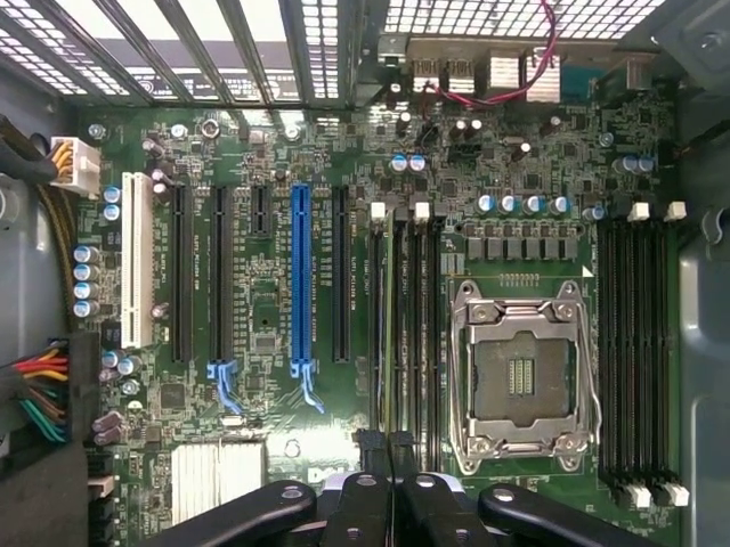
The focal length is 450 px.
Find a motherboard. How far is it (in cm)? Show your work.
Position in the image: (313, 279)
Edge pixels: (80, 321), (675, 317)
Span in the image = sqrt((675 - 80)**2 + (321 - 317)**2) = 595 px
True span ~ 31.9 cm
Depth = focal length * true span / span in the image = 450 * 31.9 / 595 = 24.1 cm
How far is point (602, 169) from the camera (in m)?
0.25
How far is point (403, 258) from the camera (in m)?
0.24
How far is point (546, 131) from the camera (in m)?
0.24
